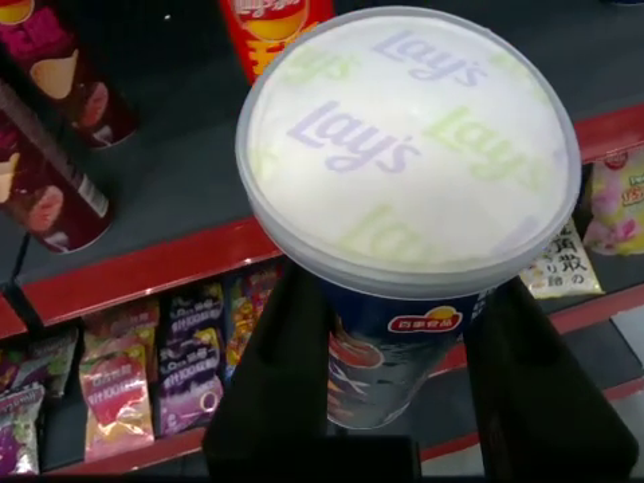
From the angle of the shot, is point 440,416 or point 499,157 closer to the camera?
point 499,157

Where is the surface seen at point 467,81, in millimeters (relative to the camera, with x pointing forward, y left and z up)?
(80, -27, 30)

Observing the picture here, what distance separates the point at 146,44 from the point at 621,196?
2.318ft

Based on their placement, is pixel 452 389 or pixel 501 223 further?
pixel 452 389

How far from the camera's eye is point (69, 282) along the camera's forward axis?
0.388 meters

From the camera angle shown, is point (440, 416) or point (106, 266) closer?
point (106, 266)

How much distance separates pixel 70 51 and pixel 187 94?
0.132 meters

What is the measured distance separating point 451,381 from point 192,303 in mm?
630

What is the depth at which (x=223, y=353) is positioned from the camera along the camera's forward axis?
771 millimetres

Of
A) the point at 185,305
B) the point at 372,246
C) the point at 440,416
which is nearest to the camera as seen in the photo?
the point at 372,246

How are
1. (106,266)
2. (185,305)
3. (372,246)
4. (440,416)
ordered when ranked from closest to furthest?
1. (372,246)
2. (106,266)
3. (185,305)
4. (440,416)

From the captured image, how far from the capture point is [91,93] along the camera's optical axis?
455 millimetres

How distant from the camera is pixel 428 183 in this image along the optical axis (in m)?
0.071

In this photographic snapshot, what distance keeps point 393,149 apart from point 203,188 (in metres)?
0.365

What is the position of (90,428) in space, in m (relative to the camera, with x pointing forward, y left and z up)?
(0.739, 0.372, -0.305)

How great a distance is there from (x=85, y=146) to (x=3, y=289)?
0.185 metres

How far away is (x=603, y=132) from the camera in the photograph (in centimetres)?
36.8

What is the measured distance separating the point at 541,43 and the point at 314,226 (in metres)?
0.493

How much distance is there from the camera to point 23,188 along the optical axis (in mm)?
346

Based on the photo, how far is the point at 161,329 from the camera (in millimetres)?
833

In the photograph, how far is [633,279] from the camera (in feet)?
2.251

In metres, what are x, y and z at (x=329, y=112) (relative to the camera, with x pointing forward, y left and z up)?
(0.078, -0.002, 0.023)

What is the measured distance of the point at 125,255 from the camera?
38.3cm
